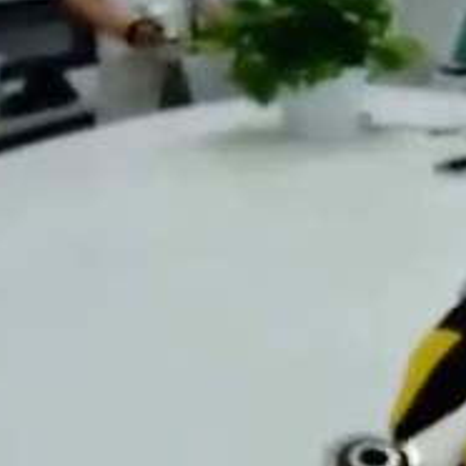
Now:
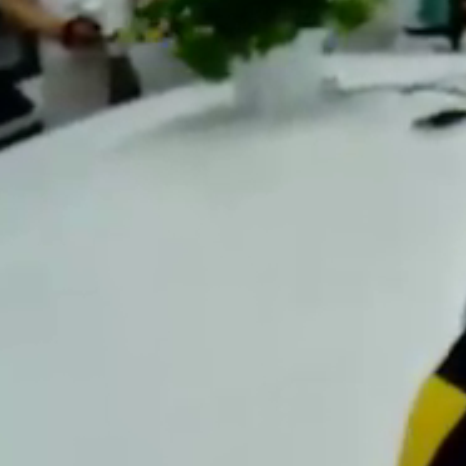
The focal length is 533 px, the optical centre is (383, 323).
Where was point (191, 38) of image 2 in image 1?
[246, 64]
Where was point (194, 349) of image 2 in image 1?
[247, 319]
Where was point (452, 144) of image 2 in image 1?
[465, 187]
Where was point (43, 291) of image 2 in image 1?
[119, 265]
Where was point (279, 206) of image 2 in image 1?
[315, 223]
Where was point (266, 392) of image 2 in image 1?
[300, 351]
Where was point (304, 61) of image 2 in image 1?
[345, 94]
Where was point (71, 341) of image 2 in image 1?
[147, 304]
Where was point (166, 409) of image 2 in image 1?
[226, 356]
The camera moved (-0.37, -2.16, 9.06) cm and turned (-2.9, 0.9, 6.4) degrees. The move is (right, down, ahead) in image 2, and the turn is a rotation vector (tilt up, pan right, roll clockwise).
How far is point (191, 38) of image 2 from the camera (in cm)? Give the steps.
Same point in image 1: (246, 64)
Lens distortion: too large to triangulate
Depth by eye ≈ 64.9 cm
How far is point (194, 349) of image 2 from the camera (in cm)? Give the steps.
Same point in image 1: (247, 319)
Lens distortion: too large to triangulate
Depth by eye ≈ 23.9 cm
